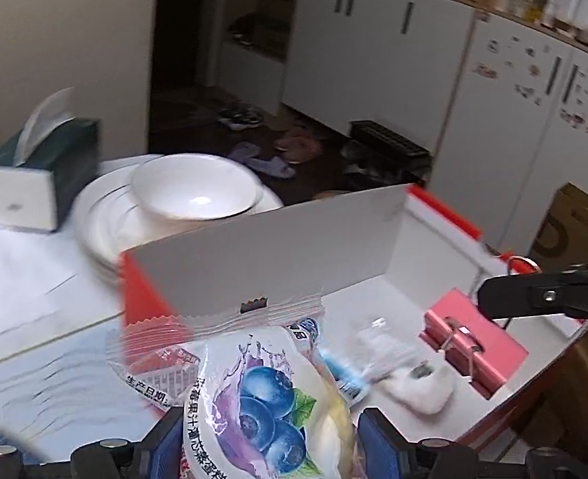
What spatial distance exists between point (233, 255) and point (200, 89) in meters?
3.019

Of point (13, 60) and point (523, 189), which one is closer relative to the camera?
point (13, 60)

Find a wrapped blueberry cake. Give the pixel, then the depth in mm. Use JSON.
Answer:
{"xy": [265, 429], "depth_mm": 126}

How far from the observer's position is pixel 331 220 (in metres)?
0.428

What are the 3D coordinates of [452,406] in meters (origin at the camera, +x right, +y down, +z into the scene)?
(0.131, 0.134, 0.387)

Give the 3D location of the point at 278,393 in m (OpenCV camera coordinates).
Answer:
(-0.004, 0.042, 0.134)

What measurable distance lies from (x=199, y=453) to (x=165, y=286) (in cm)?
23.8

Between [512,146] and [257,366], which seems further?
[512,146]

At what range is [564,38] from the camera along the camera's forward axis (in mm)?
1586

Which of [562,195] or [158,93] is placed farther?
[158,93]

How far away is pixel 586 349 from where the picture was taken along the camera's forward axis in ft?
1.481

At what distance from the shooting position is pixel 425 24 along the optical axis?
1957 millimetres

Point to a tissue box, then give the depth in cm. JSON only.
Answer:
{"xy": [39, 170], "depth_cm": 45.3}

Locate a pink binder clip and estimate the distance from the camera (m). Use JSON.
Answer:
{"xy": [473, 343], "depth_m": 0.204}

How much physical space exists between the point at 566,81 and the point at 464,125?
0.484 metres

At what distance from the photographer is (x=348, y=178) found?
236.7cm

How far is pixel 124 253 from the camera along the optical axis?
30.8 centimetres

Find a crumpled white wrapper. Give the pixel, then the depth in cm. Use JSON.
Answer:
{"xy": [423, 387], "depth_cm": 36.8}

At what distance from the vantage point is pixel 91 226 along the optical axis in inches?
17.25

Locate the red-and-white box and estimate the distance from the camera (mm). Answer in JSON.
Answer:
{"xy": [272, 244], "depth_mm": 398}

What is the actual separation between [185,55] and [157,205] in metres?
2.940

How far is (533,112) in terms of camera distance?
171.1 centimetres
